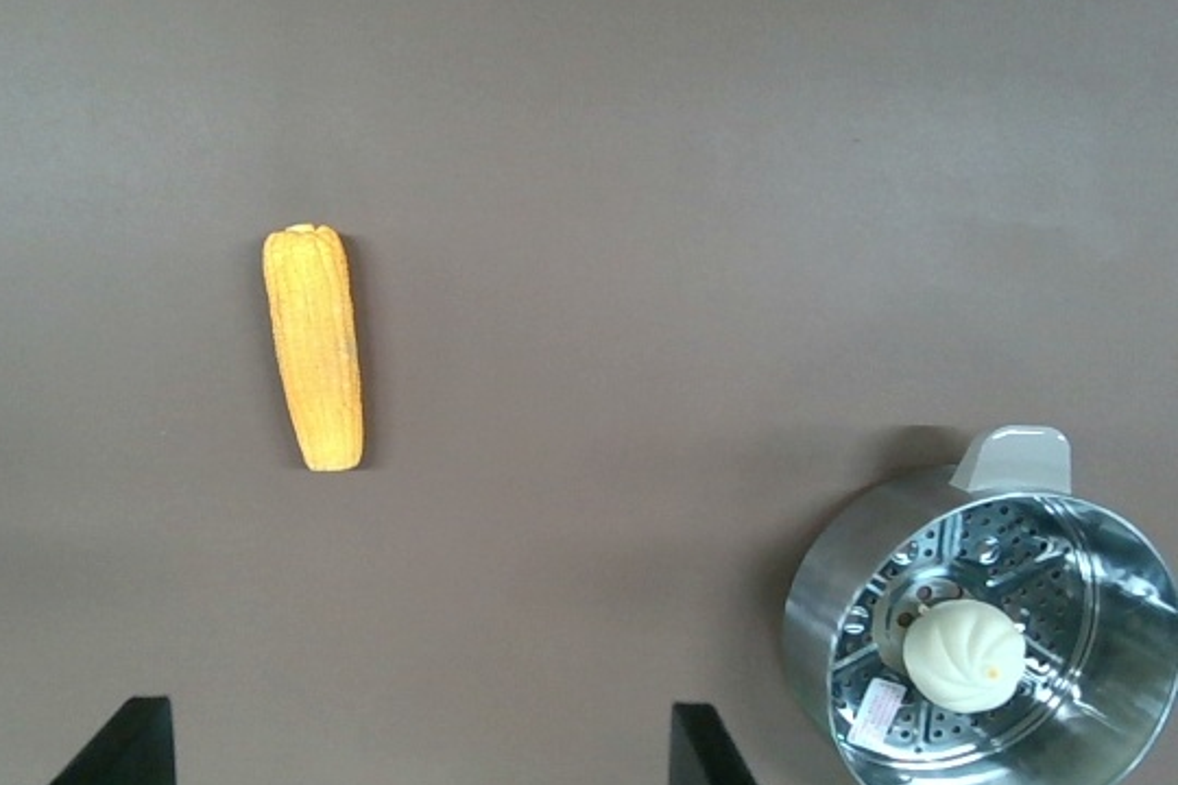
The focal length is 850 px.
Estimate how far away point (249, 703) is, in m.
0.605
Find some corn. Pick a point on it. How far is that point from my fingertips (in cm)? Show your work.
Where the fingertips would meet: pixel (429, 722), depth ~ 16.4 cm
Corn: pixel (302, 258), depth ~ 50.6 cm
Forward = object depth - fingertip depth = 50.6 - 16.4 = 34.2 cm
Right of the fingertips ~ -9.9 cm
Down from the fingertips ~ -15.4 cm
Straight-line distance = sqrt(forward**2 + right**2 + down**2) = sqrt(34.2**2 + (-9.9)**2 + (-15.4)**2) = 38.8 cm
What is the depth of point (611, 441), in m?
0.582
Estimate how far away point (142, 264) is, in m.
0.545
